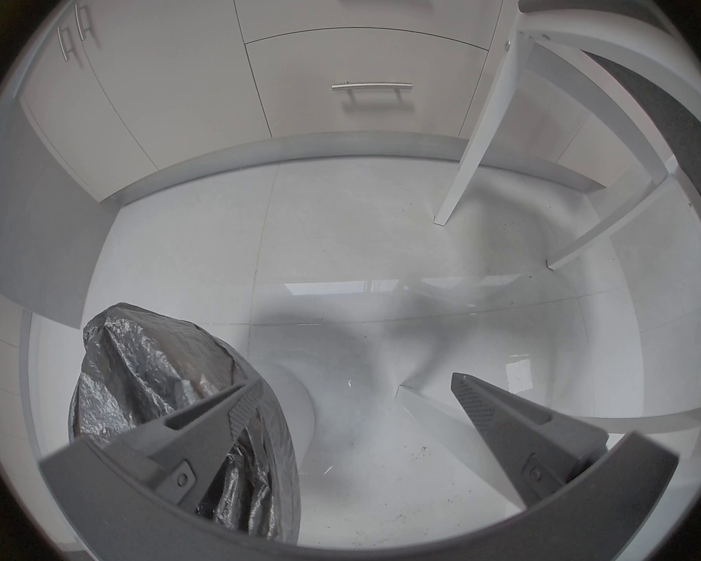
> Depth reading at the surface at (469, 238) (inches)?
Roughly 16.0 inches from the viewpoint.
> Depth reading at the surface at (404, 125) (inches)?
Roughly 15.0 inches from the viewpoint.
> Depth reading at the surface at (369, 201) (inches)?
Roughly 17.8 inches from the viewpoint.
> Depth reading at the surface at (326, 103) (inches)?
Roughly 13.1 inches from the viewpoint.
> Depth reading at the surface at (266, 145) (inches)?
Roughly 17.4 inches from the viewpoint.
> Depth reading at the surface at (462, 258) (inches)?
Roughly 15.3 inches from the viewpoint.
